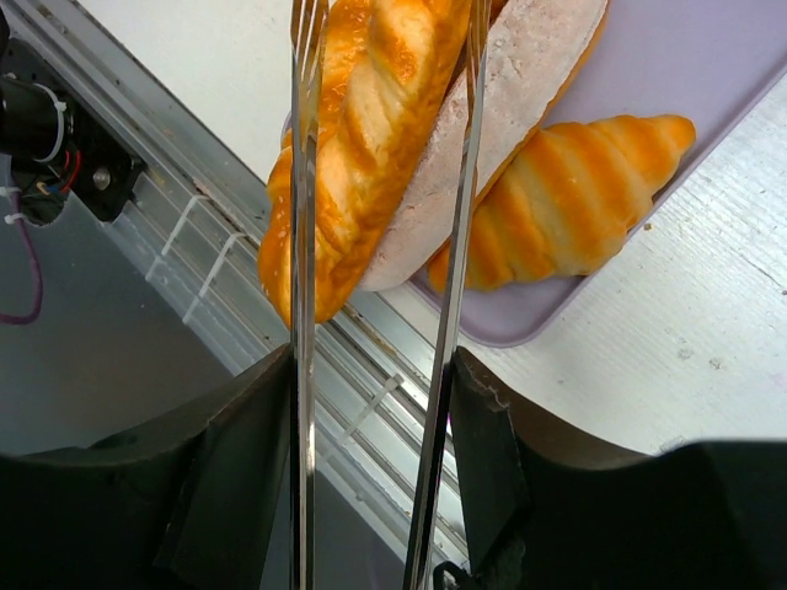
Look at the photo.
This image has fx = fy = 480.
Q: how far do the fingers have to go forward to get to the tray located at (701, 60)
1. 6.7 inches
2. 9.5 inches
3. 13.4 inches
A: 1
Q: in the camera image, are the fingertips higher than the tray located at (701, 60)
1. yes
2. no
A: 2
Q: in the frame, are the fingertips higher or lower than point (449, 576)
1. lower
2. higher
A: 2
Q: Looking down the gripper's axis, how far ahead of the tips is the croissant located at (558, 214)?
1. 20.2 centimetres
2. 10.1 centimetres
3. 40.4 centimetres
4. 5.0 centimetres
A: 2
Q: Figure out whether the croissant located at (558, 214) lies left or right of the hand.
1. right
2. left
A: 1
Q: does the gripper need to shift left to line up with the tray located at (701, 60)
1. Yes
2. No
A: 2
